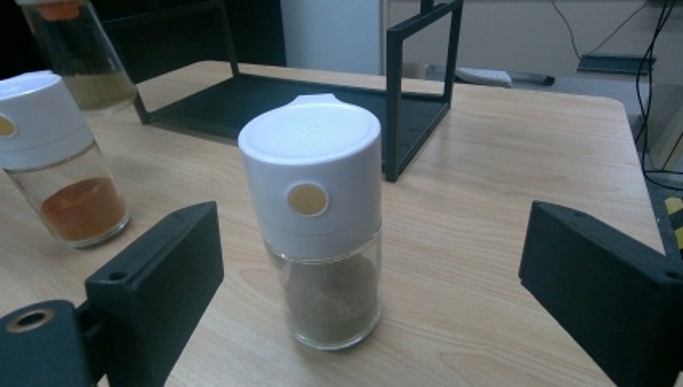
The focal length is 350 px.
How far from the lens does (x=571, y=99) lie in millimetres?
547

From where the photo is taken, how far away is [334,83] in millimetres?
675

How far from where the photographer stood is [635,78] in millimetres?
1304

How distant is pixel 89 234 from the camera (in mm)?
313

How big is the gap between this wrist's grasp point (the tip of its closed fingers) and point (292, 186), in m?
0.04

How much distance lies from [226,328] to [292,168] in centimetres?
16.1

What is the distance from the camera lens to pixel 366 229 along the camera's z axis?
169 millimetres

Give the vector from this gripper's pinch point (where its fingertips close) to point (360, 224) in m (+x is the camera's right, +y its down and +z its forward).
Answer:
(0.000, 0.008, 0.051)

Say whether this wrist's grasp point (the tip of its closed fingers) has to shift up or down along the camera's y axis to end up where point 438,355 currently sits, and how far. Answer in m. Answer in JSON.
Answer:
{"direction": "down", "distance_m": 0.095}

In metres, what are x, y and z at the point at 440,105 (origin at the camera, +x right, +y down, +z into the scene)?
(0.148, -0.131, 0.523)

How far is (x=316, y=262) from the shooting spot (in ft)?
0.56

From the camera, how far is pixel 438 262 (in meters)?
0.28

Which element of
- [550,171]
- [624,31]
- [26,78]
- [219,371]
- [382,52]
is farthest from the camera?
[382,52]

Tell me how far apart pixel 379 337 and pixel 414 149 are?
0.819 ft

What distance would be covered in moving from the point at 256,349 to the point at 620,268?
0.708 ft

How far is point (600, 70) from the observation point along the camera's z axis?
1.34 meters

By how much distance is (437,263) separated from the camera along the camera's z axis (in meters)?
0.28

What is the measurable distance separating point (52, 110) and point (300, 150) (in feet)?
0.77

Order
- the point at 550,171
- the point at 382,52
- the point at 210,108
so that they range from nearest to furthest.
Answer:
the point at 550,171, the point at 210,108, the point at 382,52

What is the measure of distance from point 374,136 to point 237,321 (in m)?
0.18

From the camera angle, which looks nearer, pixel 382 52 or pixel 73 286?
pixel 73 286

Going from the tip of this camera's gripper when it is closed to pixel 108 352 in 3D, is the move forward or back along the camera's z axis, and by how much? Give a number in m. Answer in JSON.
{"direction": "back", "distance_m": 0.050}

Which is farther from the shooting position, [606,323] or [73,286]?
[73,286]

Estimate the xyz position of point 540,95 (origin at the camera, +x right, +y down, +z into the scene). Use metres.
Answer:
(0.324, -0.159, 0.566)

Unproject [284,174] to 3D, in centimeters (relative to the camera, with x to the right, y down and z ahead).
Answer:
(-2.3, -0.8, 14.2)

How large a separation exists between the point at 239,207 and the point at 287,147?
0.23 meters

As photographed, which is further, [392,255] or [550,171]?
[550,171]
